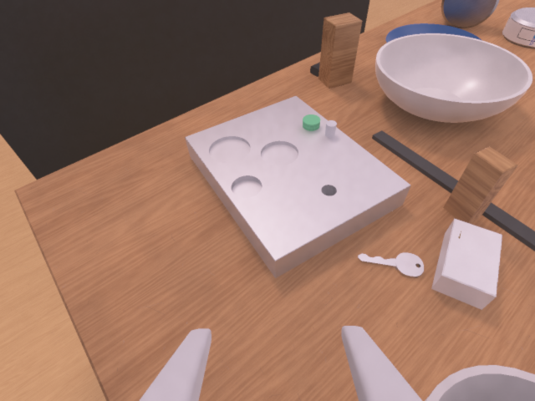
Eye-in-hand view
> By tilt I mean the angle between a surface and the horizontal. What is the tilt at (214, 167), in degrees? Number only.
1
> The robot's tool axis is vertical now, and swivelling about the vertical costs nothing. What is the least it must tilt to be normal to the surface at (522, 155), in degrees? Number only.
0
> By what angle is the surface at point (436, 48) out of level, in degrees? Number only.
69
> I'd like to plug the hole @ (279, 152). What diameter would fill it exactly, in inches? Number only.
1.5
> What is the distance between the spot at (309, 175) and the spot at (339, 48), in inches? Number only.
8.4
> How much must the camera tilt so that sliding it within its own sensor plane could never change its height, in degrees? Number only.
41
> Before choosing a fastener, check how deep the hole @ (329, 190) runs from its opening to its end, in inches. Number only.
0.5
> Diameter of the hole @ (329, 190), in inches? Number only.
0.5
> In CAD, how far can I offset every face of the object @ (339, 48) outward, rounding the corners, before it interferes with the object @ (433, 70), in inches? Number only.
1.2
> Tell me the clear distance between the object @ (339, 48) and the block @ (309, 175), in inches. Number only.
3.1
